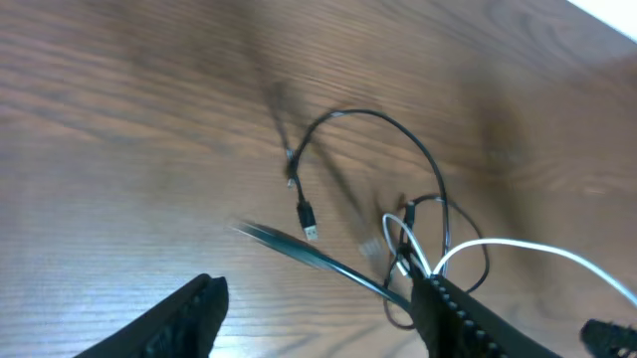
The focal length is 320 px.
1. At what distance from the camera does the point at (281, 162) appear (inches)? Number only.
12.9
2. Depth of the point at (323, 15) from the viewer (inches)? Number only.
13.9
3. Depth reading at the point at (413, 328) (inches)? Number only.
15.9
4. Please report the distance between the lens and the point at (257, 206). (Unit: inches) Number only.
12.4
5. How much distance separates the camera from the point at (393, 89) (inches)? Number only.
15.6
6. If I'm looking through this camera, how far away is the point at (280, 222) (inches)? Number only.
12.8
7. Distance of the point at (413, 328) relative to the point at (38, 335) (inches)? Number only.
14.7
